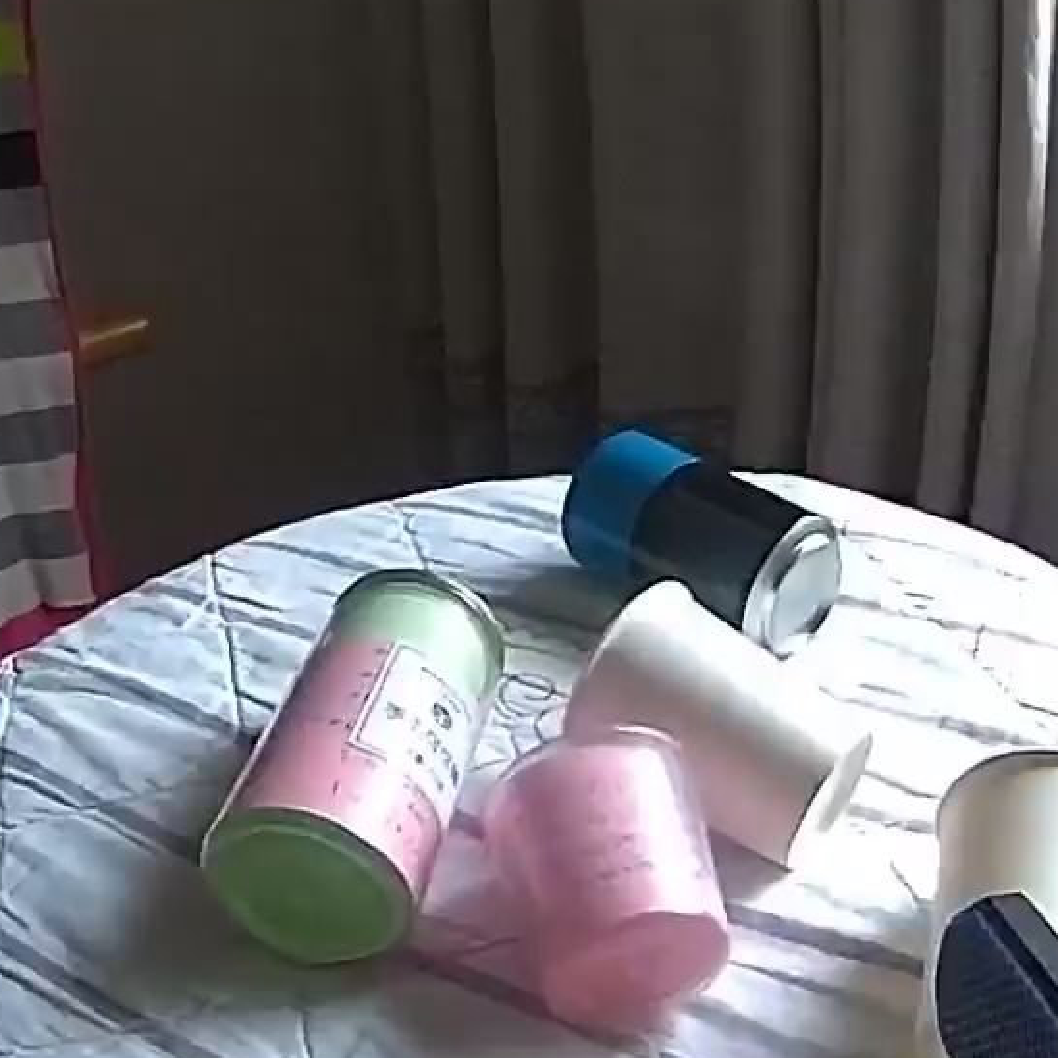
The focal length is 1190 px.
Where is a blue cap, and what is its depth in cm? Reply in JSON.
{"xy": [631, 465], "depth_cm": 50.8}
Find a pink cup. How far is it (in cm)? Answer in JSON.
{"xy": [598, 839], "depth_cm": 32.4}
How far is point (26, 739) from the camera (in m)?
0.46
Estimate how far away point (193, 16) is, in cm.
135.5
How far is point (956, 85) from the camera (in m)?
0.81
